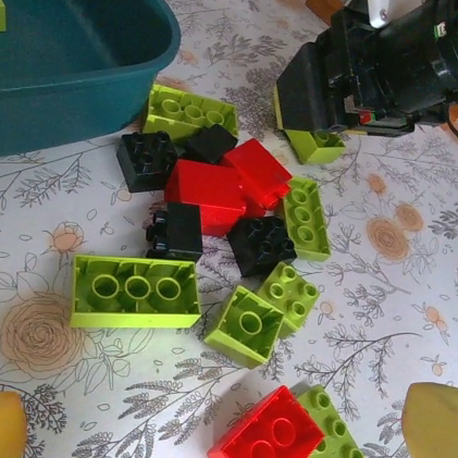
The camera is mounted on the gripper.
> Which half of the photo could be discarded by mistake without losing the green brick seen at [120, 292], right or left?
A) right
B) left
A
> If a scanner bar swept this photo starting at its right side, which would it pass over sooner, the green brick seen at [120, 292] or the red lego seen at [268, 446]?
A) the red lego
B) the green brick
A
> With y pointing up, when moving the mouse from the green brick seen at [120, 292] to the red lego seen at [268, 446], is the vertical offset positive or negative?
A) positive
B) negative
B
